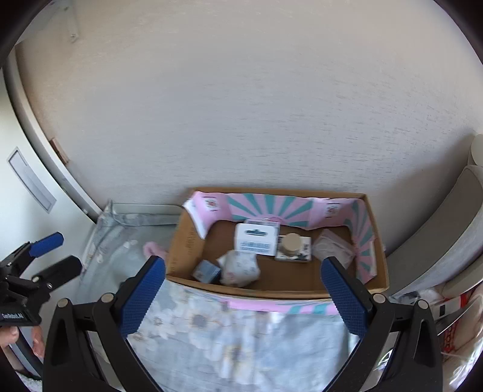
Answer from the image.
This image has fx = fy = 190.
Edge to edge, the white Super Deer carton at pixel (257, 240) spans 6.7 centimetres.
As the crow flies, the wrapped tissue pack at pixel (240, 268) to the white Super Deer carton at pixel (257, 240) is 5.4 centimetres.
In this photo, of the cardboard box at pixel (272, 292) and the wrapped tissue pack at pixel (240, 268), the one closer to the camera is the cardboard box.
